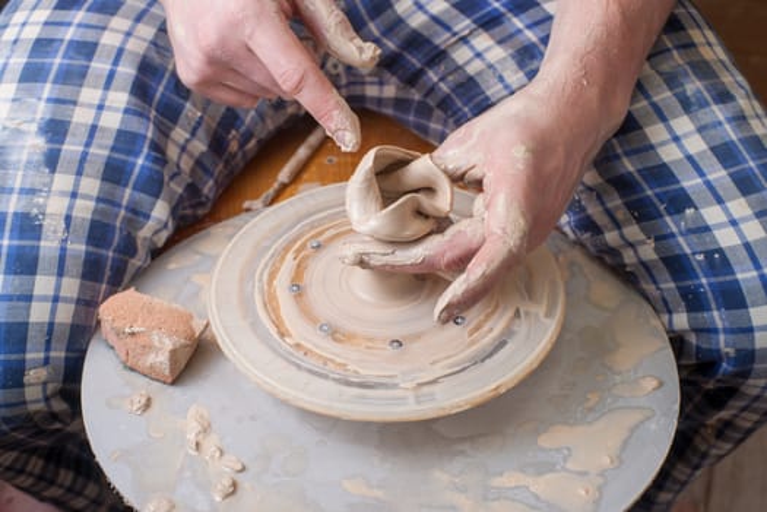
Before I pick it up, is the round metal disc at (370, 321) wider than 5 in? Yes
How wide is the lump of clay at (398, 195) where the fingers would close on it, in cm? 8 cm
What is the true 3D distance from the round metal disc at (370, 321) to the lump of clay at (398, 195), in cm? 10 cm
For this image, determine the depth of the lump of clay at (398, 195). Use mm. 945 mm
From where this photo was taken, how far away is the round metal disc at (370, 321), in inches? 37 in
